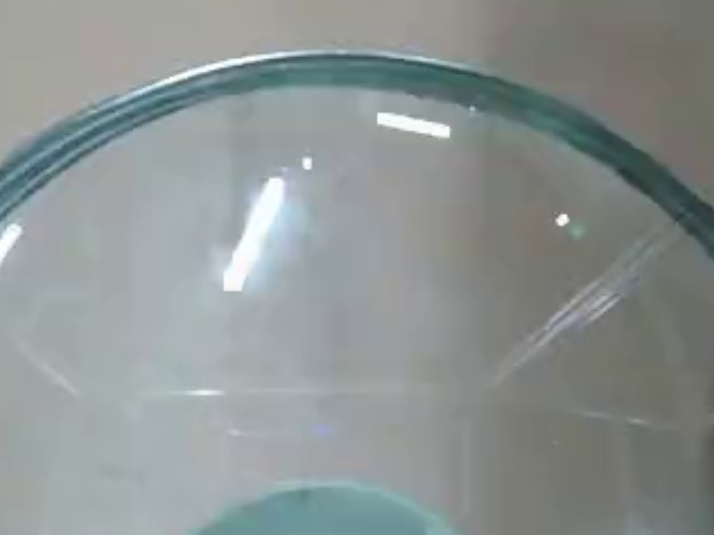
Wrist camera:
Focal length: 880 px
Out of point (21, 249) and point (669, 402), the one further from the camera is point (669, 402).
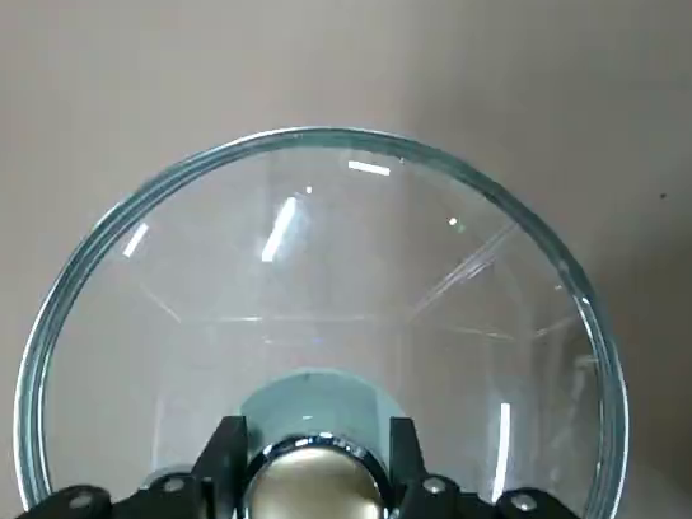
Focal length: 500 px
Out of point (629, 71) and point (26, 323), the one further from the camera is point (26, 323).
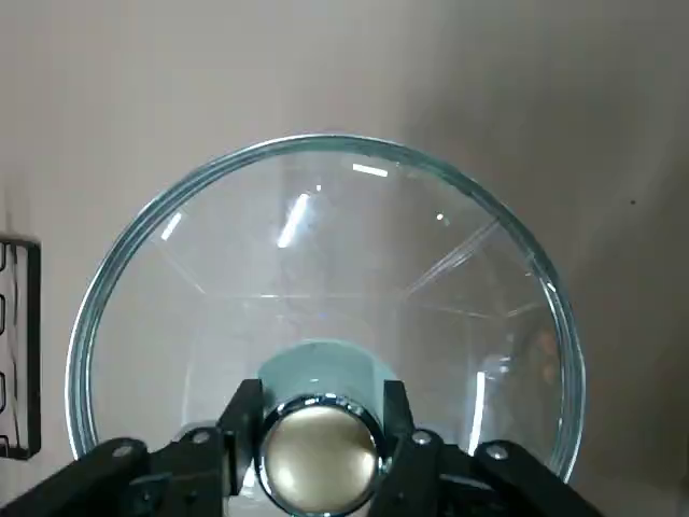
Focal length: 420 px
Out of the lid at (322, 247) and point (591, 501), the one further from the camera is point (591, 501).
